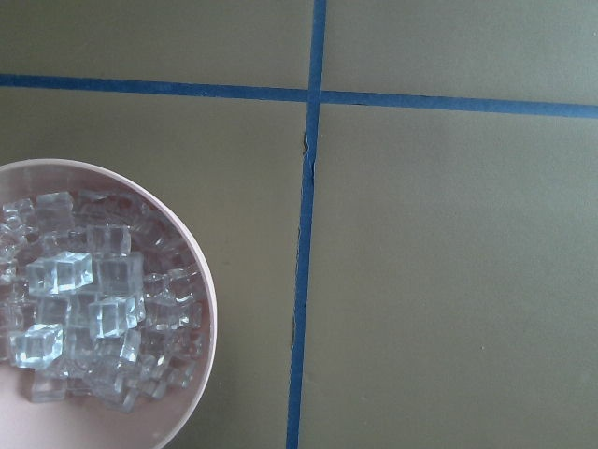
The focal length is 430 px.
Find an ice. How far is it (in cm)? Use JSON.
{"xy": [35, 346], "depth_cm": 31.0}
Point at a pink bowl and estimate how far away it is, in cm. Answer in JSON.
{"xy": [76, 423], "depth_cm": 32.0}
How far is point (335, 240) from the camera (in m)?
0.357
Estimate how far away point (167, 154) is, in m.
0.356
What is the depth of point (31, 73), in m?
0.356
